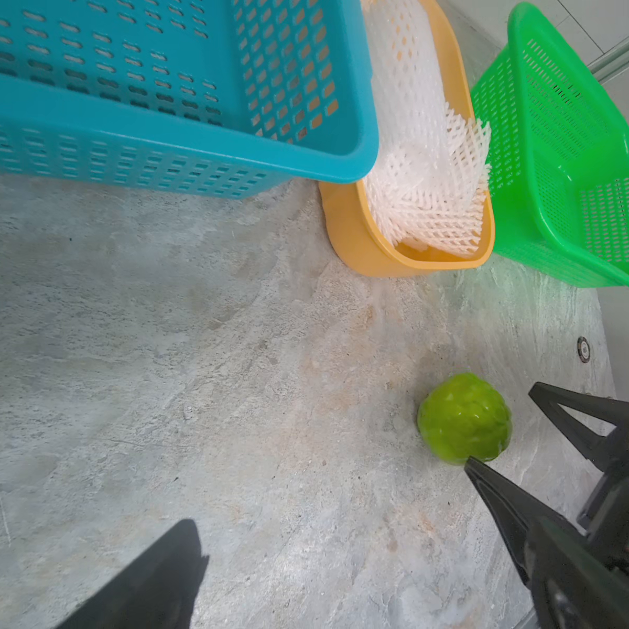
| planar fingertip move to the blue basket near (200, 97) | left 114 millimetres / up 113 millimetres |
| jaw tips to the blue basket forward along the gripper's pointing direction | 221 millimetres |
